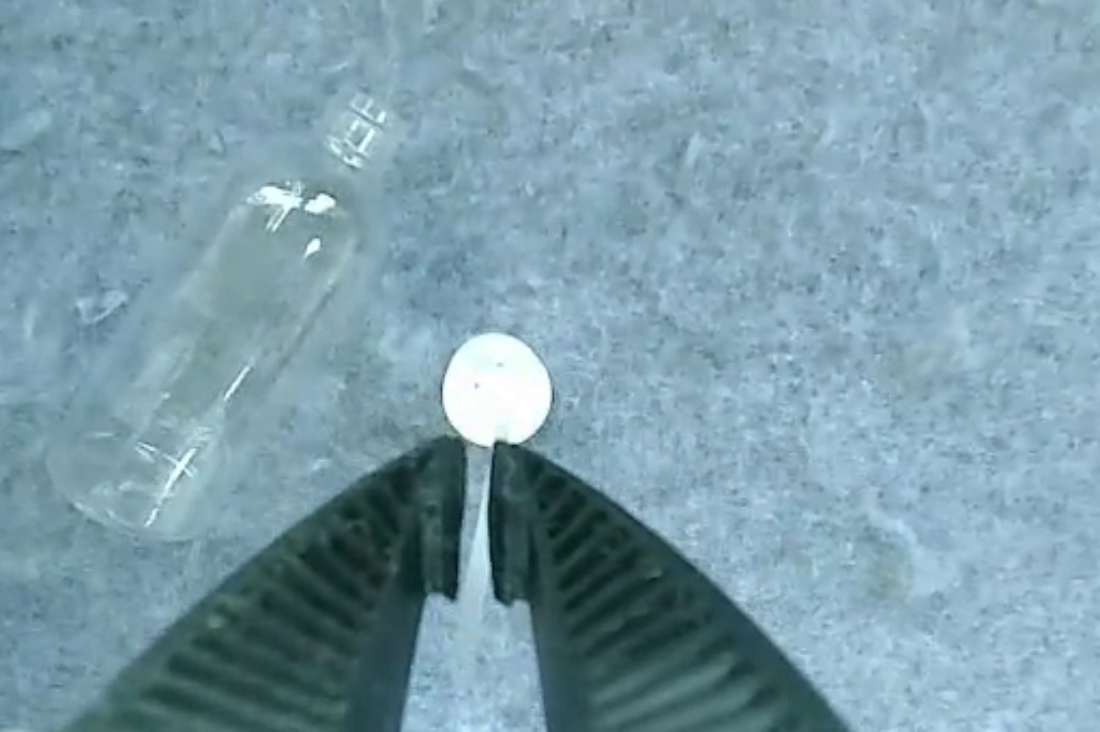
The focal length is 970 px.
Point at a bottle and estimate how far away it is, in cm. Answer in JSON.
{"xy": [157, 432], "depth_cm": 24.9}
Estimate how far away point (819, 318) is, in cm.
24.4
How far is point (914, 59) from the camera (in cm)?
23.6
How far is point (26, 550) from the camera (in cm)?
25.4
